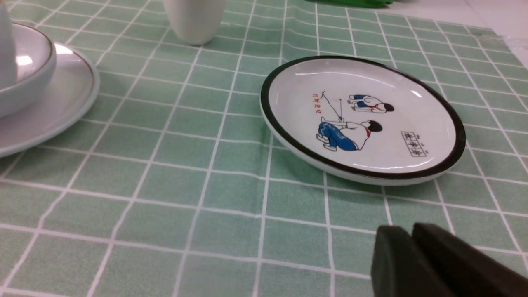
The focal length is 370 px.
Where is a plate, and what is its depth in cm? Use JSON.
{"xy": [358, 118], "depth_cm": 37.8}
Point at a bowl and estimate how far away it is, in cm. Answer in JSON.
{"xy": [35, 45], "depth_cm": 32.9}
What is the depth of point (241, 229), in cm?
26.9
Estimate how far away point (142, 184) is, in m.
0.288
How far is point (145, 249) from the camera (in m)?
0.248
